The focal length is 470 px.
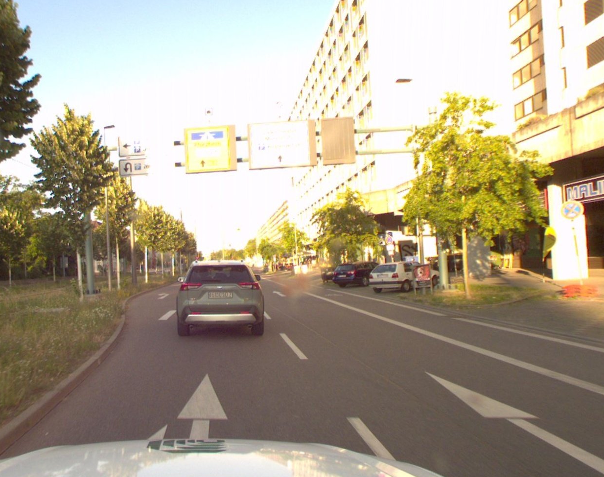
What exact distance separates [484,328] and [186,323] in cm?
702

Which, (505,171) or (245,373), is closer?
(245,373)

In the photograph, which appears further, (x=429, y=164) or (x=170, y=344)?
(x=429, y=164)

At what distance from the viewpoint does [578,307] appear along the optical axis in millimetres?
15318

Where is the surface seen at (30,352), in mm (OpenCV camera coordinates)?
(-3752, 1552, 5823)

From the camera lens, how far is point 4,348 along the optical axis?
6.08 m

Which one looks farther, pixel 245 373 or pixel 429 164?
pixel 429 164

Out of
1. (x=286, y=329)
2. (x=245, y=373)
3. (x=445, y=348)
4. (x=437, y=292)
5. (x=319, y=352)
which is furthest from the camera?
(x=437, y=292)

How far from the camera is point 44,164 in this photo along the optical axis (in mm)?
15573

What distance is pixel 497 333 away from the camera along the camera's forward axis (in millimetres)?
11206

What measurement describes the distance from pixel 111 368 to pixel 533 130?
21153 mm

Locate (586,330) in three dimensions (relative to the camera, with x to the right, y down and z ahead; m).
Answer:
(5.53, 1.90, 11.49)

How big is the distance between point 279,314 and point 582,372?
347 inches

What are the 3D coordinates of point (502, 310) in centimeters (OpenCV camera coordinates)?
(541, 208, 1544)

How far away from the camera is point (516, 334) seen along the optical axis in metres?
11.1

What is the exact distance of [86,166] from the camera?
52.8 ft

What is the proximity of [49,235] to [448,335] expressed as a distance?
1659 inches

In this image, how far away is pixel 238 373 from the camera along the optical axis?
6.70 metres

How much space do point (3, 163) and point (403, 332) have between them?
8.85 meters

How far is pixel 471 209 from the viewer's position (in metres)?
16.8

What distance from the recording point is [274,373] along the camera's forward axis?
668 centimetres

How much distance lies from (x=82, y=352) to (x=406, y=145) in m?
15.2

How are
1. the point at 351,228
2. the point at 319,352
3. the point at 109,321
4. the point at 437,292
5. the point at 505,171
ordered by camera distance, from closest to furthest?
1. the point at 319,352
2. the point at 109,321
3. the point at 505,171
4. the point at 437,292
5. the point at 351,228
